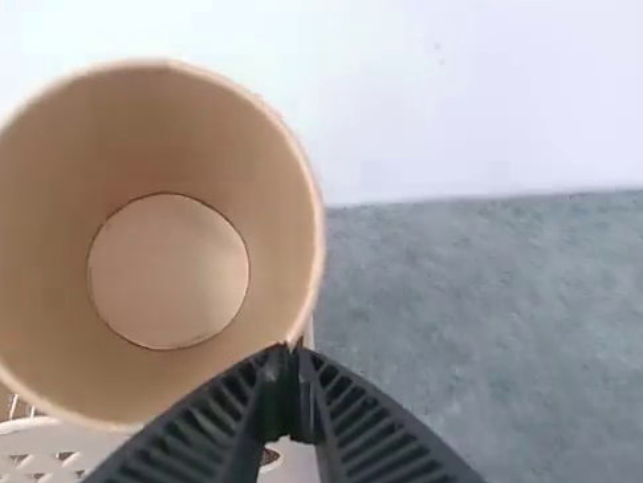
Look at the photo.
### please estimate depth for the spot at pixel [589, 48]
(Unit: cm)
37.3 cm

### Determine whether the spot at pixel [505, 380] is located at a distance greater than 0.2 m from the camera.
Yes

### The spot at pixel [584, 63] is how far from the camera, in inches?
15.0 in

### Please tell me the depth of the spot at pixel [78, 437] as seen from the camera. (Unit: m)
0.195 m

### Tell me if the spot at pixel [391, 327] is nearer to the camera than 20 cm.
No

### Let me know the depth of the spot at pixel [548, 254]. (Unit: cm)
39.3 cm

